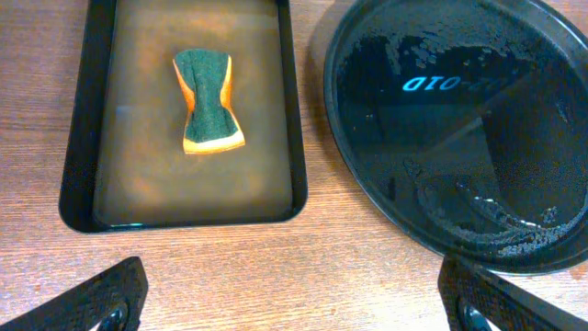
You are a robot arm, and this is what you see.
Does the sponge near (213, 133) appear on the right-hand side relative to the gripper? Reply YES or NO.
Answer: NO
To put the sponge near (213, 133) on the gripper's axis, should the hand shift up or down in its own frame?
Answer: down
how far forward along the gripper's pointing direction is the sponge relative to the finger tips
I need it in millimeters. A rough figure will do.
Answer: about 184 millimeters
